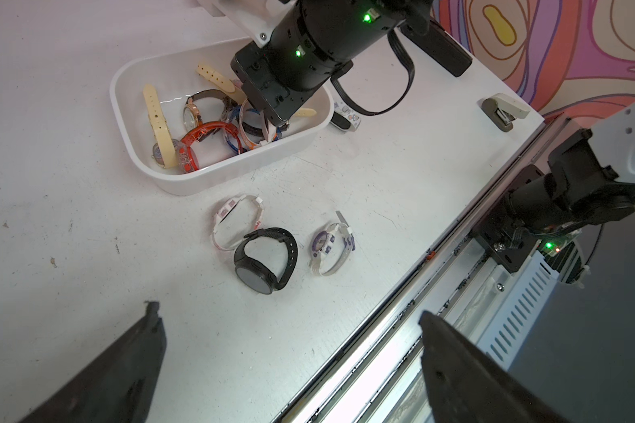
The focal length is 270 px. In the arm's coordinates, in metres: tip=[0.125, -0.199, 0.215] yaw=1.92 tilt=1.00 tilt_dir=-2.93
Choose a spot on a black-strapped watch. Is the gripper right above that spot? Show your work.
Black-strapped watch: pixel (253, 273)
Going straight down, the gripper lands at: (245, 339)
Error right in the picture: about 0.000 m
Error up in the picture: about 0.051 m
Picture right, in the arm's axes = (cos(yaw), sin(yaw)) = (cos(1.92), sin(1.92)) = (-0.342, 0.940)
Picture up, in the arm's axes = (-sin(yaw), cos(yaw)) = (-0.940, -0.342)
Move = error right * picture right + error up * picture up = 0.000 * (-0.342, 0.940) + 0.051 * (-0.940, -0.342) = (-0.048, -0.017) m
New position = tip + move = (0.125, -0.199) + (-0.048, -0.017) = (0.077, -0.216) m
Length of the move = sqrt((-0.048)^2 + (-0.017)^2) = 0.051 m
Lined up (within 0.02 m)? 0.051 >= 0.02, so no
